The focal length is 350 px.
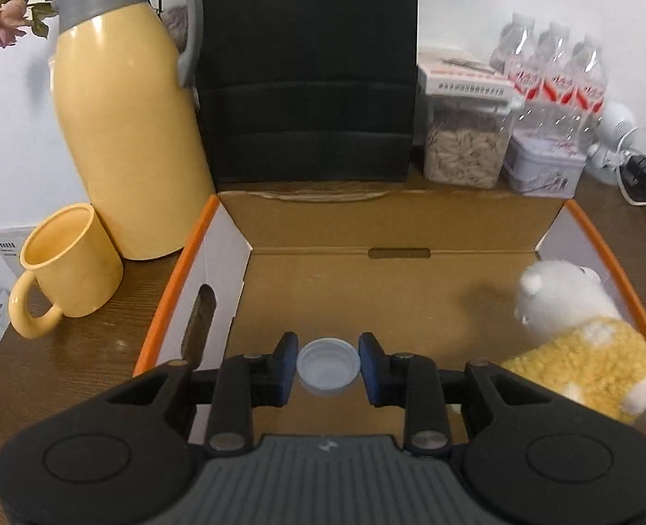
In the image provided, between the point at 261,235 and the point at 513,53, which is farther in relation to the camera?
the point at 513,53

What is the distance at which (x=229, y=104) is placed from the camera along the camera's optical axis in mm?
366

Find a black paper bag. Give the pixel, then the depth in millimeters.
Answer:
[307,64], 329 millimeters

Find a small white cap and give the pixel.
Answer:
(328, 365)

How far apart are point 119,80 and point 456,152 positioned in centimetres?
35.5

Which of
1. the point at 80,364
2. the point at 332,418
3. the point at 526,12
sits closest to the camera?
the point at 332,418

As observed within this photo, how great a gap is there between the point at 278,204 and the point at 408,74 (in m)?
0.199

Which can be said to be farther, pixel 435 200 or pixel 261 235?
pixel 261 235

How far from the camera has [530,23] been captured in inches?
12.20

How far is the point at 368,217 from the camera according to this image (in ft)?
0.966

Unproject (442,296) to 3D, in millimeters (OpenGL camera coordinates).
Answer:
(101, -29, -281)

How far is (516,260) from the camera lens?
30.2cm

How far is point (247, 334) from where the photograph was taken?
264mm

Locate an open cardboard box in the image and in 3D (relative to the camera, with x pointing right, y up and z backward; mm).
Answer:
[398,230], at (67, 28, -302)

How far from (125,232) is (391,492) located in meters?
0.335

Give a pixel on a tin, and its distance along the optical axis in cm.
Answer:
(543,170), 35.4 cm

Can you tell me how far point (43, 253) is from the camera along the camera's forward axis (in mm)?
271

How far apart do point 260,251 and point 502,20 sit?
0.444 m

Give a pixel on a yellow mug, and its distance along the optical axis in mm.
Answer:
(67, 267), 247 mm

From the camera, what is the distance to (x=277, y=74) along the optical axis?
34.1 cm

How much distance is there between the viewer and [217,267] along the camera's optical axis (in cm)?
26.2

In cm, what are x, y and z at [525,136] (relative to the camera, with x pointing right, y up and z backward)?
(26.6, 16.6, -37.7)

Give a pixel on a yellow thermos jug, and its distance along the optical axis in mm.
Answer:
(125, 124), 241 mm
